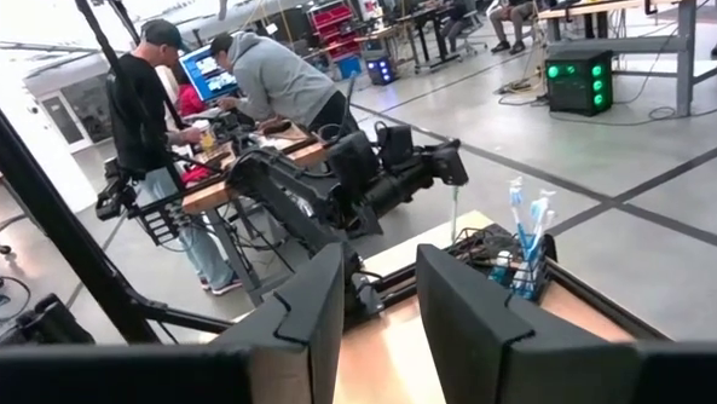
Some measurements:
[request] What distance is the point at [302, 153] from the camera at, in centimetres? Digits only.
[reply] 199.7
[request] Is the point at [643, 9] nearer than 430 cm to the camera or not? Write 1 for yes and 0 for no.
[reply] 1
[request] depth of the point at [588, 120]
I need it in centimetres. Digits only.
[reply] 319.8
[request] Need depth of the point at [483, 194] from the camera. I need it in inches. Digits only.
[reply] 107.1
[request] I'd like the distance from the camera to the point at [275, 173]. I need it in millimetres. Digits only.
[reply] 701
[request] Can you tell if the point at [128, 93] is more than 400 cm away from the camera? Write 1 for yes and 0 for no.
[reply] 0
